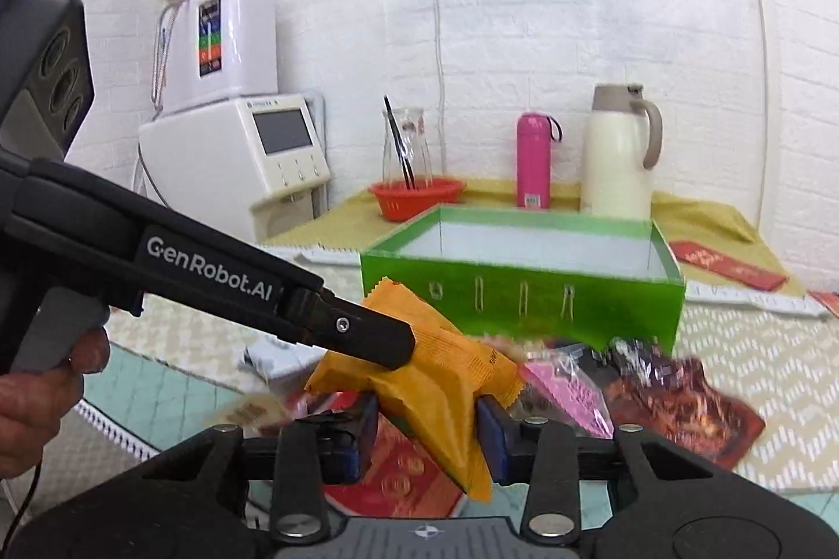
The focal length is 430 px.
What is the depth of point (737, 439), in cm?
20.7
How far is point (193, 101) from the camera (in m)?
0.791
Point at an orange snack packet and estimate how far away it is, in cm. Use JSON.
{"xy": [434, 392], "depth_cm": 13.4}
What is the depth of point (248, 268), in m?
0.093
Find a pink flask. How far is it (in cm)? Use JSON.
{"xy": [534, 129], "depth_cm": 71.5}
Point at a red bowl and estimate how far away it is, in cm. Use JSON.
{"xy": [402, 204], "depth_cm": 74.7}
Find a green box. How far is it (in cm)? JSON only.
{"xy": [514, 272], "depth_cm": 33.3}
